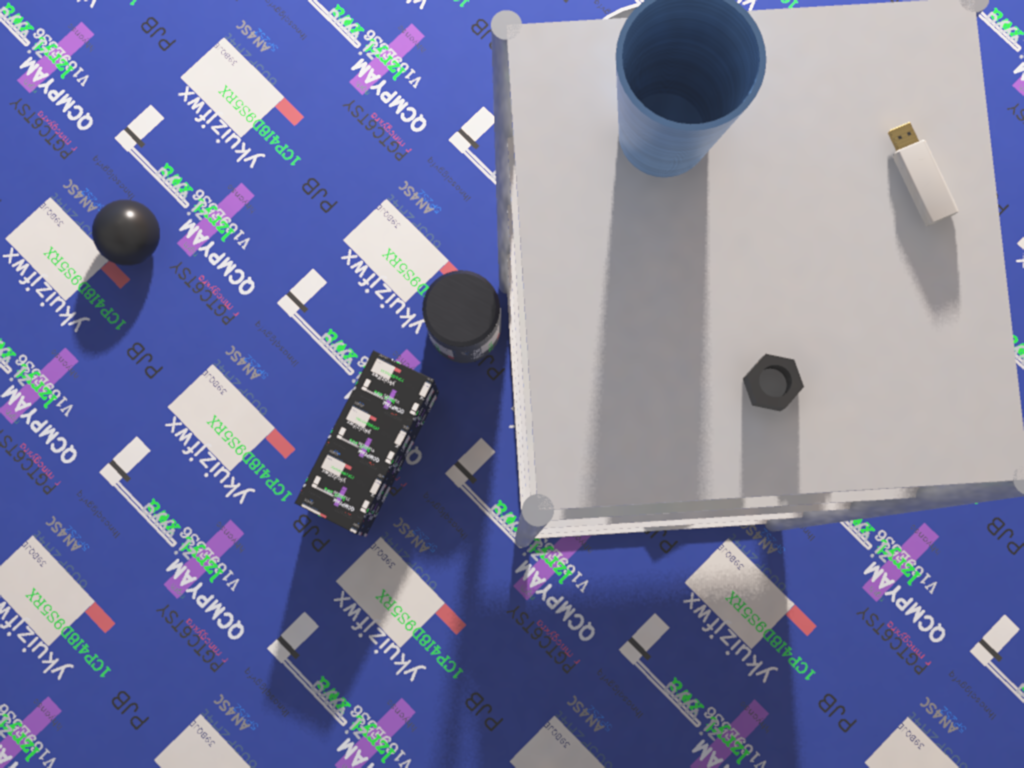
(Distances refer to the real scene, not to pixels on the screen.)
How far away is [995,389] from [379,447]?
0.69 meters

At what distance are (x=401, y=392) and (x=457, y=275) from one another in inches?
4.84

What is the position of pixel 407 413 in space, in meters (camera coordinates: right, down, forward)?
(-0.099, 0.028, 1.278)

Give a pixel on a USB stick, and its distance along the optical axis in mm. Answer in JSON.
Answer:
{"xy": [922, 175], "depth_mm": 705}

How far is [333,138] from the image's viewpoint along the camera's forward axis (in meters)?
1.41

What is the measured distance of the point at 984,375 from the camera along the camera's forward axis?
0.70m

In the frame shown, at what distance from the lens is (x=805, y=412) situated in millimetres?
697

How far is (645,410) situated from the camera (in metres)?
0.70

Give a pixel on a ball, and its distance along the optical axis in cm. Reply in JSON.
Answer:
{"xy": [126, 232], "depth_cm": 133.3}

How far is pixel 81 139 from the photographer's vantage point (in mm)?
1412

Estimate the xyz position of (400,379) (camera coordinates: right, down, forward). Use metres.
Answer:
(-0.106, -0.004, 1.282)

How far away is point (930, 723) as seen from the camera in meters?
1.33

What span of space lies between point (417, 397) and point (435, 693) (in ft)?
0.98

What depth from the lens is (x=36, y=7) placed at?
56.36 inches

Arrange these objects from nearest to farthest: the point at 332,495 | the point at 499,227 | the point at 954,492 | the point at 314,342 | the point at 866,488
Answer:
the point at 866,488 → the point at 954,492 → the point at 499,227 → the point at 332,495 → the point at 314,342

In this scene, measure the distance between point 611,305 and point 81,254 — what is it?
2.809 feet

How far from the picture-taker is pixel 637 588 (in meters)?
1.35

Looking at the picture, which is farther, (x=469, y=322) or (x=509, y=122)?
(x=469, y=322)

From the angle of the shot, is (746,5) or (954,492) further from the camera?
(746,5)
